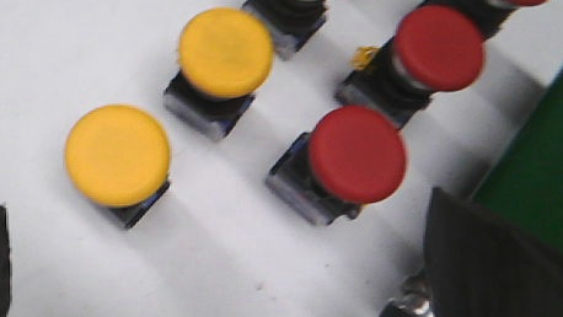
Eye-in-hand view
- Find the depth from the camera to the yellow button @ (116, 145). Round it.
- The yellow button @ (116, 145) sits about 0.22 metres away.
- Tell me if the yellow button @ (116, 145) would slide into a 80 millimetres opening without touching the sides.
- Yes.
